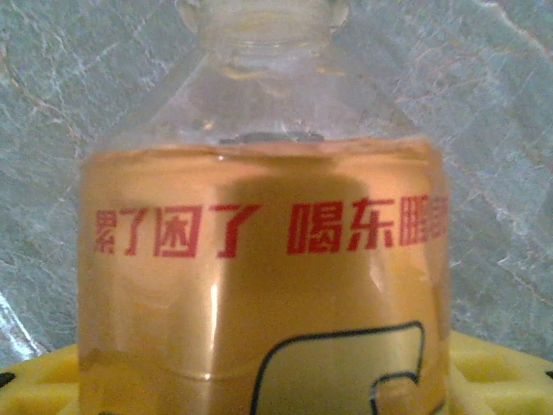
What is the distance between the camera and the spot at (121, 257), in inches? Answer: 2.1
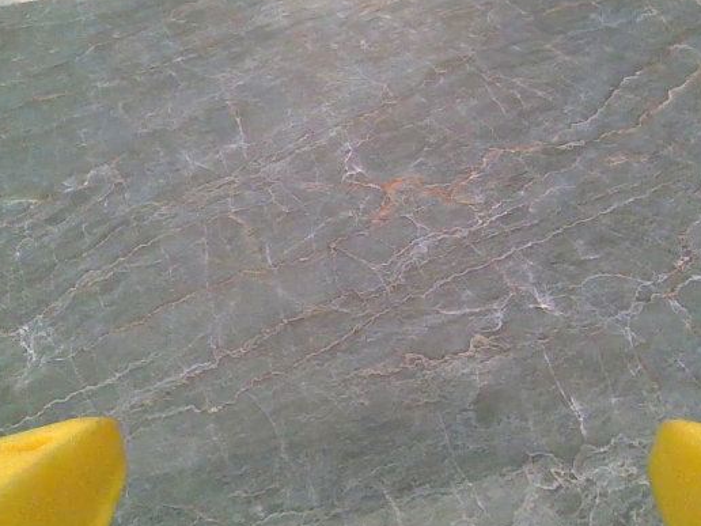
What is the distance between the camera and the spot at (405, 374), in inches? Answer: 6.9
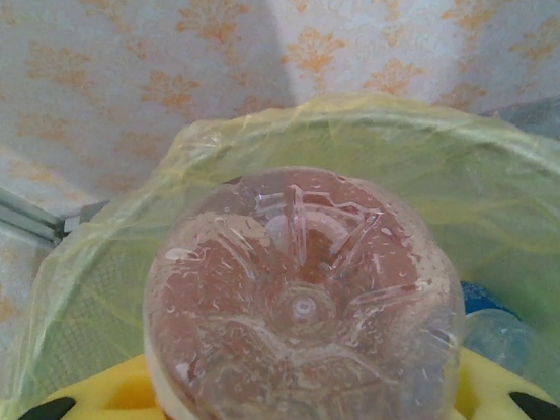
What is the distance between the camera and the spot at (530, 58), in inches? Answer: 15.2
